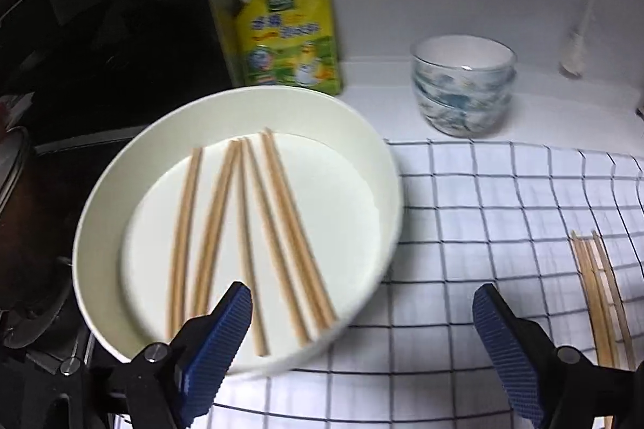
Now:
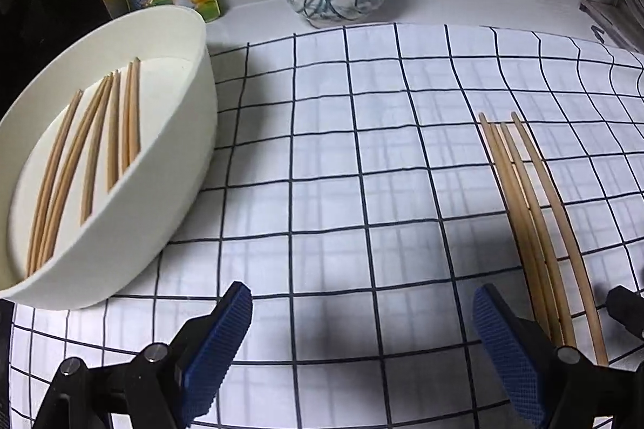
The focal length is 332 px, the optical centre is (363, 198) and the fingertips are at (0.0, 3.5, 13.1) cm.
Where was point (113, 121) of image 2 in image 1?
[260, 195]
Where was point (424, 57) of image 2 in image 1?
[532, 176]
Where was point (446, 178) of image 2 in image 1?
[551, 284]
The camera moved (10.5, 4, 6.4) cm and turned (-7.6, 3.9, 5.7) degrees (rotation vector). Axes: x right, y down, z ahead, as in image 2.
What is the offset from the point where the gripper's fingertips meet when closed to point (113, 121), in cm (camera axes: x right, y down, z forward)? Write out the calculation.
Same point in image 1: (260, 195)
Lens distortion: too large to triangulate
Depth ≈ 22.5 cm
Right of the camera ≈ -22.0 cm
Down from the camera ≈ -6.8 cm
From the fingertips = (right, down, depth) - fingertips = (-22.0, -6.8, 22.5) - (0.0, 3.5, 13.1) = (-22.0, -10.3, 9.4) cm
Would closing now pinch that exact spot? no
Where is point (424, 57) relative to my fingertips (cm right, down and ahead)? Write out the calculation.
Same point in image 1: (532, 176)
Lens distortion: too large to triangulate
Depth ≈ 27.6 cm
Right of the camera ≈ 5.5 cm
Down from the camera ≈ -12.7 cm
From the fingertips = (right, down, depth) - fingertips = (5.5, -12.7, 27.6) - (0.0, 3.5, 13.1) = (5.5, -16.2, 14.5) cm
Would closing now pinch that exact spot? no
